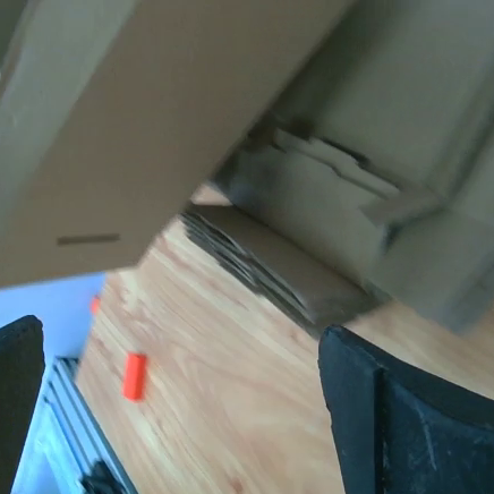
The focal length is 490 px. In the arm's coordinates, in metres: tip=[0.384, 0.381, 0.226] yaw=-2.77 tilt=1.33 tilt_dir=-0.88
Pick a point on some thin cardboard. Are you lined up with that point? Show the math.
Thin cardboard: at (76, 155)
Going straight down, the gripper lands at: (487, 364)
Gap right in the image ≈ -0.085 m
Gap up in the image ≈ 0.096 m
Image right, in the arm's axes = (cos(yaw), sin(yaw)) = (cos(-2.77), sin(-2.77)) = (-0.932, -0.363)
Image up, in the arm's axes = (-sin(yaw), cos(yaw)) = (0.363, -0.932)
Move = gap right × image right + gap up × image up = -0.085 × (-0.932, -0.363) + 0.096 × (0.363, -0.932) = (0.114, -0.059) m
New position = tip + move = (0.384, 0.381) + (0.114, -0.059) = (0.498, 0.322) m
Length of the move = √(0.114² + (-0.059)²) = 0.128 m
Lined up (within 0.02 m)? 0.128 ≥ 0.02, so no
